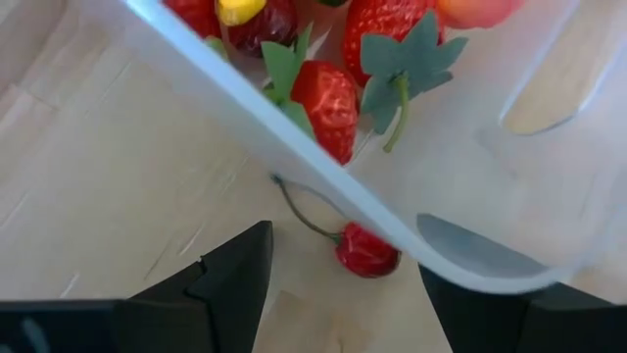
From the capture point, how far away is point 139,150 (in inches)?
3.86

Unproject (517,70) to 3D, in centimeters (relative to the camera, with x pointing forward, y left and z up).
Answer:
(14.6, -9.4, 5.1)

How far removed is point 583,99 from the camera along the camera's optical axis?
0.526 feet

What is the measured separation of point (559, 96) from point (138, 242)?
0.638 ft

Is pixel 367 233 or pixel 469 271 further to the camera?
pixel 367 233

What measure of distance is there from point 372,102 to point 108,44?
83 millimetres

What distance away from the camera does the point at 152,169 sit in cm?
9.9

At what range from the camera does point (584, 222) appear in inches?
6.37

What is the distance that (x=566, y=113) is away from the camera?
157 mm

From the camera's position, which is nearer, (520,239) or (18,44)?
(18,44)

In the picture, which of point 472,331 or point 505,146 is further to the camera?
point 505,146

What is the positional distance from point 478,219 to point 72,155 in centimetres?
15.3

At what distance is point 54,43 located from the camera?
9.1 centimetres

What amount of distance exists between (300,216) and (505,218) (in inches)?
3.84

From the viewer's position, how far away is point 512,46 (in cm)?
14.5

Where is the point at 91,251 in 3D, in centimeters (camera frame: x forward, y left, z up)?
(9.5, 6.8, -2.2)

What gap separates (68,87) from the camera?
9.2cm

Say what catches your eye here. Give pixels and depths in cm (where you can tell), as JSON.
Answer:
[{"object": "clear tupperware", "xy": [323, 180]}, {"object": "dark red cherry", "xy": [367, 250], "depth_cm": 10.7}]
